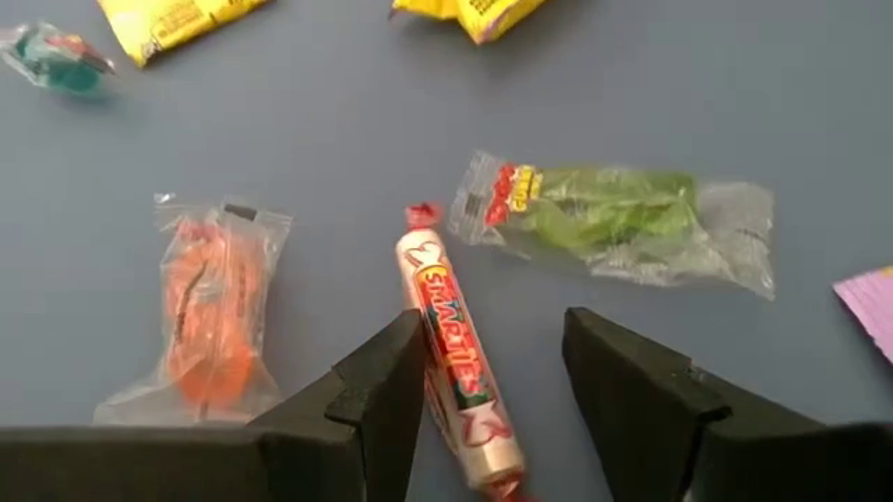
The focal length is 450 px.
The distance separating the pink-red candy roll at (454, 354) from the fingertips is 0.013 m.
The distance separating the orange wrapped sweet at (207, 303) from the fingertips is 0.071 m.
